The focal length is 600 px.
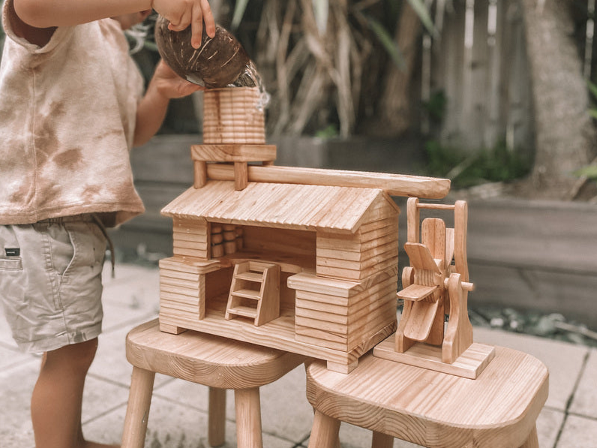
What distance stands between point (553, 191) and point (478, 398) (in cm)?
205

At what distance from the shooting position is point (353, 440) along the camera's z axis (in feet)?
5.02

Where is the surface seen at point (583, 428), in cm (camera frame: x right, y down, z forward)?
(76, 55, 160)

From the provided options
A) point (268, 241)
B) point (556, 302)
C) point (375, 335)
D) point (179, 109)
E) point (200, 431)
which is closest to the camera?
point (375, 335)

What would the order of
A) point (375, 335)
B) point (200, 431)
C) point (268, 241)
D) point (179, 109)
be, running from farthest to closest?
point (179, 109) → point (200, 431) → point (268, 241) → point (375, 335)

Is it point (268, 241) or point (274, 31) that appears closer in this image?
point (268, 241)

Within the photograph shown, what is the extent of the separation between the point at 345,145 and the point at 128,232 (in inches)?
60.1

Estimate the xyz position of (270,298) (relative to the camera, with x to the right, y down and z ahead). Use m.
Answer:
(-0.05, 0.13, 1.05)

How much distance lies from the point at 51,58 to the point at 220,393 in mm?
852

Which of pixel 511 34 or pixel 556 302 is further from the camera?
pixel 511 34

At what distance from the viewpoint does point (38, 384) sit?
120 cm

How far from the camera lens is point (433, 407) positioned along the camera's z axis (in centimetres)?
83

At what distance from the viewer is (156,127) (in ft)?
4.49

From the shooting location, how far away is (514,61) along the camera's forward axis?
10.4 feet

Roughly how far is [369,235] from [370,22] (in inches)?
90.8

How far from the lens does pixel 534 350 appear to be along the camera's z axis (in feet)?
6.99

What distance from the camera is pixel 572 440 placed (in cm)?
155

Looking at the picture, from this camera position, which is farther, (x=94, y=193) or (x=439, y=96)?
(x=439, y=96)

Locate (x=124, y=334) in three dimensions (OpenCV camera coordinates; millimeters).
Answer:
(-665, 422, 2277)

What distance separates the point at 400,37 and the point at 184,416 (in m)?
2.35

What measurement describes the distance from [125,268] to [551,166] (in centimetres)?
224

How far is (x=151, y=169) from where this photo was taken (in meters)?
3.39

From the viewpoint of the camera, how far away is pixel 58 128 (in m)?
1.12
